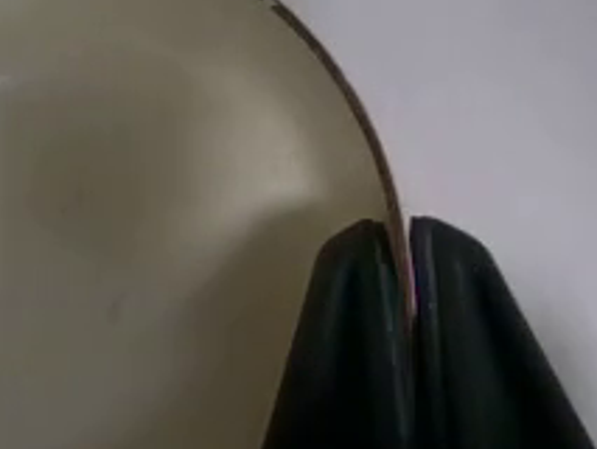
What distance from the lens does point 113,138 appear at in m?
0.17

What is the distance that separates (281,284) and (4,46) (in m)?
0.07

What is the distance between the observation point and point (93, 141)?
16.8 centimetres

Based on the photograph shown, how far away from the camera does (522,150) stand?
0.524 feet

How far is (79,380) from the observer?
6.29 inches

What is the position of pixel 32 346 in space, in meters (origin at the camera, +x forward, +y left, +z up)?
(0.163, 0.047, -0.022)

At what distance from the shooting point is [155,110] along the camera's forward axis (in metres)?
0.17

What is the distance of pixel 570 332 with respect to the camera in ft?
0.48

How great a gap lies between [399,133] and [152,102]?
45mm

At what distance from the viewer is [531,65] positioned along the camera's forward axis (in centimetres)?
16.5

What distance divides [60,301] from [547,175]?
88mm

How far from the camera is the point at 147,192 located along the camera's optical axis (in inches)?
6.46

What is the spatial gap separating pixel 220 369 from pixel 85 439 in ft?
0.09

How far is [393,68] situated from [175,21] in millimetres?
41

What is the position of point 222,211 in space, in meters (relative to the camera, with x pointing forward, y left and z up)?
(0.159, 0.013, 0.002)

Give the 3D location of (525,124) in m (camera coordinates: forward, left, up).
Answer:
(0.161, -0.040, 0.017)

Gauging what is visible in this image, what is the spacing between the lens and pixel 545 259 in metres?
0.15

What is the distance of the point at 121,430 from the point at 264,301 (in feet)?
0.11
